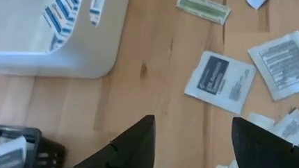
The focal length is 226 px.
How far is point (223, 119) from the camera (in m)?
0.208
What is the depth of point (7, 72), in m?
0.267
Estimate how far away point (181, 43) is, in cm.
24.1
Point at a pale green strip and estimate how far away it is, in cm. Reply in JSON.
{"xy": [204, 7], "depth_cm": 24.8}
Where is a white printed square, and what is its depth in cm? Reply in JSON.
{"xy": [220, 81], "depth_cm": 21.7}
